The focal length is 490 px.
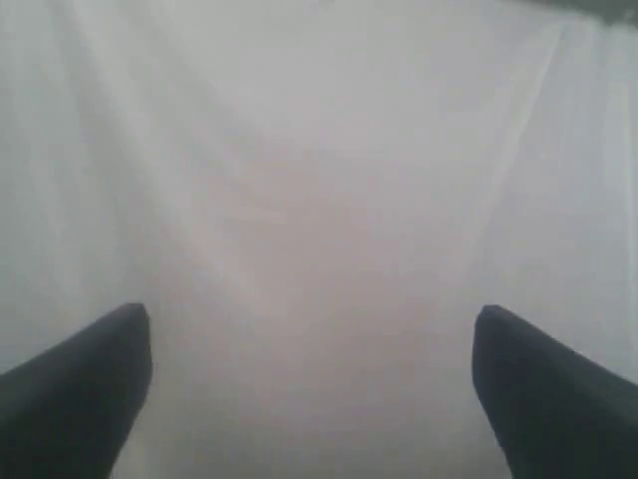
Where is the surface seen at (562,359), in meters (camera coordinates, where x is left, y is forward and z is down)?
(-0.044, 0.089, 0.025)

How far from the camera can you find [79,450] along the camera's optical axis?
0.087 meters

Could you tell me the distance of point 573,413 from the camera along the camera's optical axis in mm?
80

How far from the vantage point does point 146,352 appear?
0.380 ft

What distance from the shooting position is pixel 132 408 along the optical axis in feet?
0.357

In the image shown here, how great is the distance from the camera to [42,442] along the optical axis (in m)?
0.075

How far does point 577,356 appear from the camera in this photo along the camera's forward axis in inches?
3.61

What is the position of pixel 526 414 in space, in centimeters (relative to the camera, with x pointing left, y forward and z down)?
(-4.1, 9.6, 3.8)

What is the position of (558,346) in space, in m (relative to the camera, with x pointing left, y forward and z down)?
(-0.046, 0.095, 0.025)

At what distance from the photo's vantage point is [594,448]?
0.243ft

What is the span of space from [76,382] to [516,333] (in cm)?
8.4

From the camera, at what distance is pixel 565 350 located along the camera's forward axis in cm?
9.3

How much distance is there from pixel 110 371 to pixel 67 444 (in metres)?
0.017

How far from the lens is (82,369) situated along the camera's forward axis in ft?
0.286
